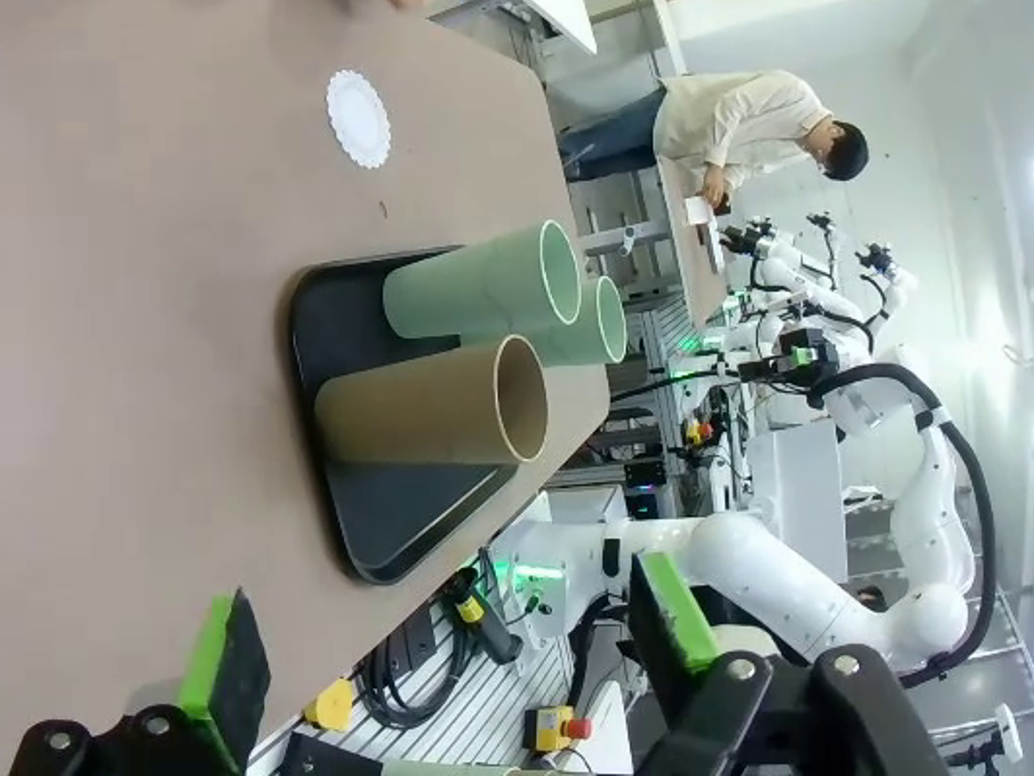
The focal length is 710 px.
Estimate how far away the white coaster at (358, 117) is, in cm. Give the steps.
Physical size ≈ 9.8 cm
Edge pixels: (338, 71), (379, 166)
Size in the image = √((379 − 338)² + (166 − 71)²) = 103 px
Distance = focal length × physical size ÷ size in the image = 710 × 9.8 ÷ 103 = 67.6 cm
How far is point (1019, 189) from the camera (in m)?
2.97
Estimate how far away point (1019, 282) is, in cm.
316.2
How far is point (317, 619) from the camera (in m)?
0.48
